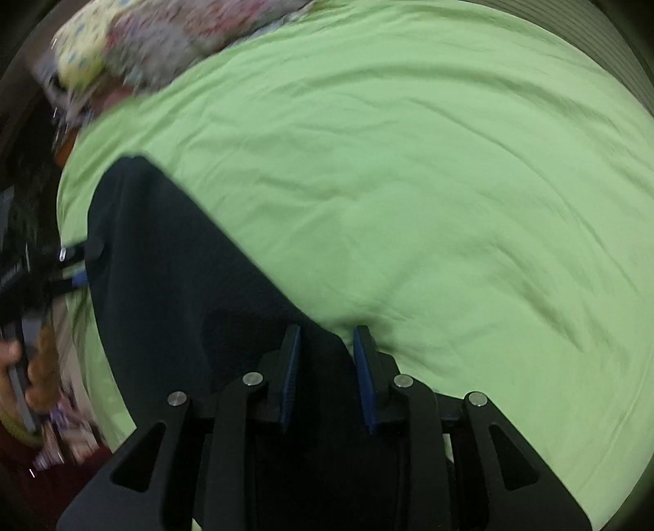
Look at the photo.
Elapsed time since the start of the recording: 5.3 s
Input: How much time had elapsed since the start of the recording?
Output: The elapsed time since the start of the recording was 5.3 seconds.
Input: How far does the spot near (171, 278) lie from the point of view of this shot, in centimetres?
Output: 14.8 cm.
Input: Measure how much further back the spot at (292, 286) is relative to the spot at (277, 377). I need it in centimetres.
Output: 4.7 cm.
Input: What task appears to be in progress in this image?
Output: A piece of black fabric appears to be being handled with grippers over a light green cloth surface.
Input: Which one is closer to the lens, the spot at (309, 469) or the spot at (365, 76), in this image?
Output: The spot at (309, 469).
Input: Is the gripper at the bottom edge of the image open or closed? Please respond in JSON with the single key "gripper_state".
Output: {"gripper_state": "open"}
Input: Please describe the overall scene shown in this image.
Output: A bright green cloth surface fills most of the view, with a piece of black fabric lying across its lower left part. A black two-jawed gripper extends from the bottom edge, and a second black gripping device is visible at the left beside a person's hand. Patterned fabric items lie at the upper left.
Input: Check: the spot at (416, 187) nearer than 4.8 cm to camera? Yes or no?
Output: No.
